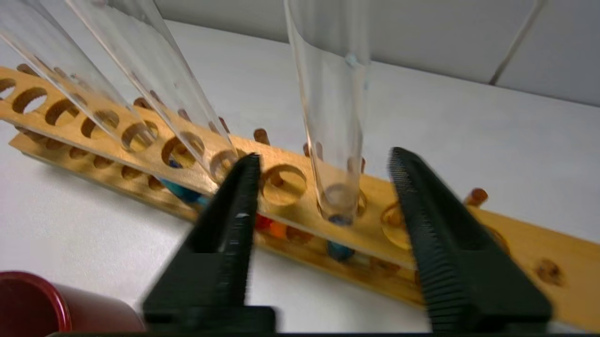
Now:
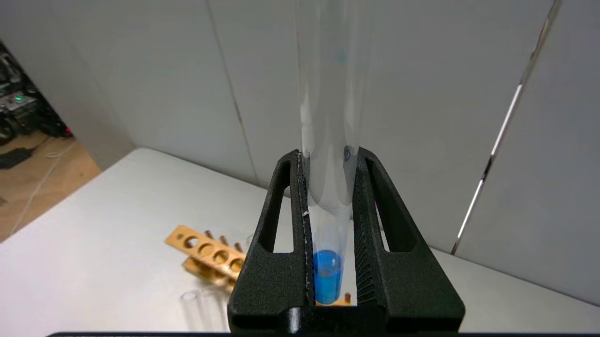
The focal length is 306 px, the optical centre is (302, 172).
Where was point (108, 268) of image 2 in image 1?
out of view
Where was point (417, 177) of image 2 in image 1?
out of view
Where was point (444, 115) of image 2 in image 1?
out of view
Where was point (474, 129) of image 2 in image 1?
out of view
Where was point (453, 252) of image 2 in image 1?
[493, 82]
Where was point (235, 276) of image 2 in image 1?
[58, 133]
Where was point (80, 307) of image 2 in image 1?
out of view
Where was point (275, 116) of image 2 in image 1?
out of view
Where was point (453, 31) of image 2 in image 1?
out of view
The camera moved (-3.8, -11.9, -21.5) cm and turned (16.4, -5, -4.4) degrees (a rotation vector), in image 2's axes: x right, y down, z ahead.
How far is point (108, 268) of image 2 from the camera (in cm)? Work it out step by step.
In image 1: out of view, so can't triangulate
Depth by eye ≈ 53.5 cm
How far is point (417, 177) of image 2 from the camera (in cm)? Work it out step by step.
In image 1: out of view, so can't triangulate
Depth by eye ≈ 43.0 cm
